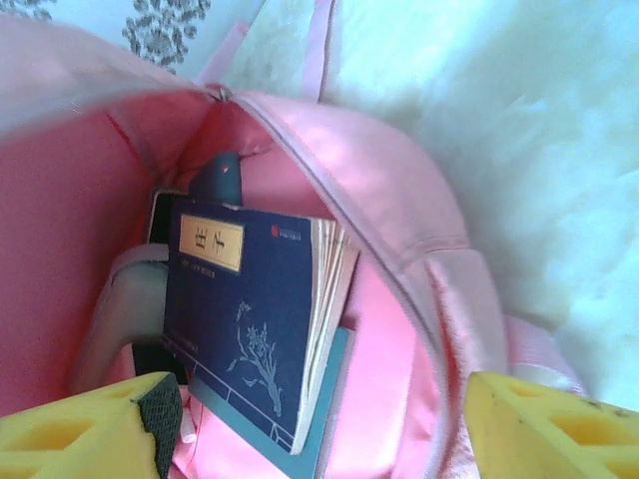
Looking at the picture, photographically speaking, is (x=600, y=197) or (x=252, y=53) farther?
(x=252, y=53)

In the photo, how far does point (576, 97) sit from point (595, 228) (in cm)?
6.5

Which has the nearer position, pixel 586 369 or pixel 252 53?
pixel 586 369

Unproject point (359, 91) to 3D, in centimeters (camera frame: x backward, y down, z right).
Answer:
(-30.0, -11.4, 3.0)

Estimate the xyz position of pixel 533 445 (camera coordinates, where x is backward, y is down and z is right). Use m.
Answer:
(-0.065, 0.035, 0.036)

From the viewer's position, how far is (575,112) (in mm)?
187

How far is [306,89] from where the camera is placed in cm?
35.4

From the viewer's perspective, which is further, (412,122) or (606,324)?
(412,122)

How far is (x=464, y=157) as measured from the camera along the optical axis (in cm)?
22.6

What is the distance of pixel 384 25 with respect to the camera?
290 mm

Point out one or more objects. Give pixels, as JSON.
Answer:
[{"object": "teal book", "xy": [334, 405]}, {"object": "navy book", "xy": [250, 309]}]

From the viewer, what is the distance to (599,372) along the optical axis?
0.540 ft

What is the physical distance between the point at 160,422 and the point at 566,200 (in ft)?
0.626

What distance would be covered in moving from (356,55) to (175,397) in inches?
11.48

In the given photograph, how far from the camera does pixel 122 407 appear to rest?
0.072m

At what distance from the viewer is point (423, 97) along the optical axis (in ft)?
0.834

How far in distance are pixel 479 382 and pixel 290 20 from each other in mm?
405

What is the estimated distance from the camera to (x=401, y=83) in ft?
0.885
